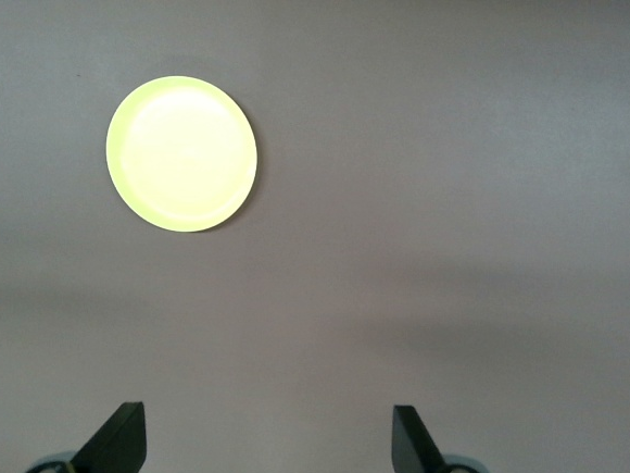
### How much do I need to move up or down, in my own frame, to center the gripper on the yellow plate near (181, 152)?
Up 154 millimeters

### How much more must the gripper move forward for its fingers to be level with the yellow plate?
383 millimeters

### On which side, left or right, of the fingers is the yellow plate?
Left

